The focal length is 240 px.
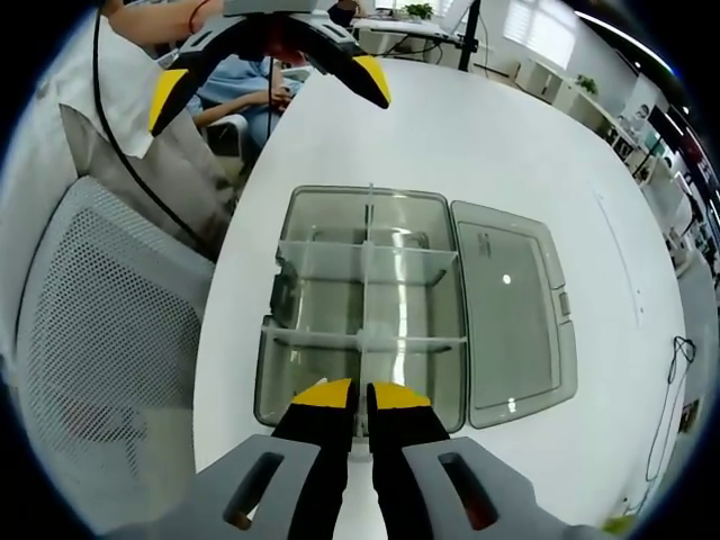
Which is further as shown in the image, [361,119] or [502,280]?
[361,119]

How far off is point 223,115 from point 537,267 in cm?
99.4

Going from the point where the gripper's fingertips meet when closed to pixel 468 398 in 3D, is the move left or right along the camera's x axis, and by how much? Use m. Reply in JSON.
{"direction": "right", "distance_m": 0.057}

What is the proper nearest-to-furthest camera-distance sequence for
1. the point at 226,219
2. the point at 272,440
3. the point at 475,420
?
the point at 272,440
the point at 475,420
the point at 226,219

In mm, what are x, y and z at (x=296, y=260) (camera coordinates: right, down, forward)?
(-43, -10, 157)

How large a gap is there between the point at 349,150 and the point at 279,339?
22.5cm

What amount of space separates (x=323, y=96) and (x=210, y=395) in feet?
1.492

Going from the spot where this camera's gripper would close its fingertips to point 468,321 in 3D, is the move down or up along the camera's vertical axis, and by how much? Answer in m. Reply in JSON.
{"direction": "up", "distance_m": 0.034}

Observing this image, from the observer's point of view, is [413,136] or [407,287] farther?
[413,136]

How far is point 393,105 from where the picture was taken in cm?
31.4

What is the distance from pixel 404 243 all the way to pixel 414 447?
163 mm

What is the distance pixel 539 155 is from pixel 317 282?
0.415 m

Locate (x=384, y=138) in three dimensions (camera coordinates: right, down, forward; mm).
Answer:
(30, -174, 268)

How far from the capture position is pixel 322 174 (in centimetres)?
23.7

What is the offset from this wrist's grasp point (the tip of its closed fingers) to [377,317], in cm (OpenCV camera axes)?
(0.8, -3.1, 4.9)

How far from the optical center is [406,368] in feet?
0.522

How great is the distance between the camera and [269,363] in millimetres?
124

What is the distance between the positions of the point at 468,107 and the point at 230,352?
517mm

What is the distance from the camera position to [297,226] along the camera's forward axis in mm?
171

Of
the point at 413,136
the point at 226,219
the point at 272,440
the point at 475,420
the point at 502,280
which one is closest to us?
the point at 272,440

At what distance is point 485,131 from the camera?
296mm

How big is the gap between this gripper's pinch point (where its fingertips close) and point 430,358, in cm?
5.8

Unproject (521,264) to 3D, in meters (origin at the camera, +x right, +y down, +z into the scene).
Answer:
(0.135, -0.009, 0.167)

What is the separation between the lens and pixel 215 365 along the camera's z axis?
6.14 inches

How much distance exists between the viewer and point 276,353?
0.454 feet

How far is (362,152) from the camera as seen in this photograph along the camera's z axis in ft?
0.834

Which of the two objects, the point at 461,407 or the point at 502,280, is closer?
the point at 461,407
